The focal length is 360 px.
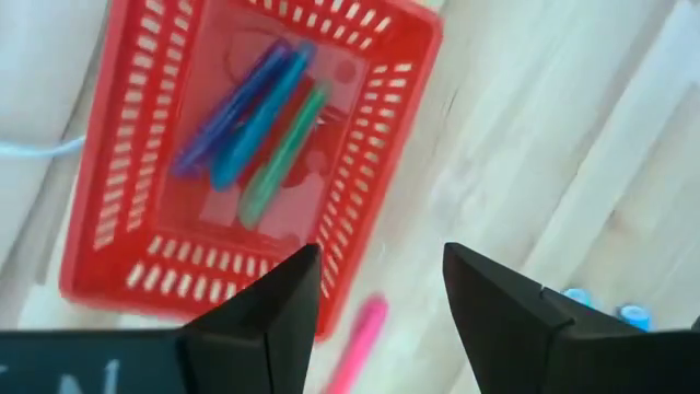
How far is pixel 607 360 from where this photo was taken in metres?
0.05

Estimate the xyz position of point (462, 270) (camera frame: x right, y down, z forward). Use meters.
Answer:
(0.028, 0.018, 0.092)

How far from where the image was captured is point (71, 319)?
0.20 metres

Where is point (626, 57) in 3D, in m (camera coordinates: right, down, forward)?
(0.177, -0.093, 0.227)

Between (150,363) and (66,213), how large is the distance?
19.4 cm

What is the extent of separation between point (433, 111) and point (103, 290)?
0.614ft

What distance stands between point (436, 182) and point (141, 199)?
0.541 feet

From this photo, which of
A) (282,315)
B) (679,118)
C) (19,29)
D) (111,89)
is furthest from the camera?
(679,118)

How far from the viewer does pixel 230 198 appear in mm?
195

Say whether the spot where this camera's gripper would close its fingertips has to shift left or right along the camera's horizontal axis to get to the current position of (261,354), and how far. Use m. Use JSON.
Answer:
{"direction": "left", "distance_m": 0.025}

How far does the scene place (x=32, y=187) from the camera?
0.17 metres

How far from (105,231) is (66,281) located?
0.078 ft

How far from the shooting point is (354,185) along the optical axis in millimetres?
177

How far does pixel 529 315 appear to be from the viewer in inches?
2.52

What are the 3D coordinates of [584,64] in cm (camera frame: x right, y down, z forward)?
(14.7, -8.6, 22.2)

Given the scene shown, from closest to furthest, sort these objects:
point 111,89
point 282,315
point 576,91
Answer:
point 282,315 < point 111,89 < point 576,91

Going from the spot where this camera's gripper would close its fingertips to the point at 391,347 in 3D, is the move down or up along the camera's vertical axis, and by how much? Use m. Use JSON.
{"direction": "down", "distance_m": 0.084}

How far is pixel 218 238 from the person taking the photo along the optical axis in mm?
199

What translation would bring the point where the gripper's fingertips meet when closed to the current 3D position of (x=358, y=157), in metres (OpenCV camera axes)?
(-0.007, -0.041, 0.071)

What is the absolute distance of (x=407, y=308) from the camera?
24.2 centimetres

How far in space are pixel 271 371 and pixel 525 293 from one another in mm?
52

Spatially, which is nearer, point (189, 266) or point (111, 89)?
point (111, 89)

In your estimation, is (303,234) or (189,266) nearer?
(189,266)

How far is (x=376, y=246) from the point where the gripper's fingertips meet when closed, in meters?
0.12

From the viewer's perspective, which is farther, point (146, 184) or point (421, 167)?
point (421, 167)

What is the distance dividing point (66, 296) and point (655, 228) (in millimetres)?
372

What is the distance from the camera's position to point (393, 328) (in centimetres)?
24.4
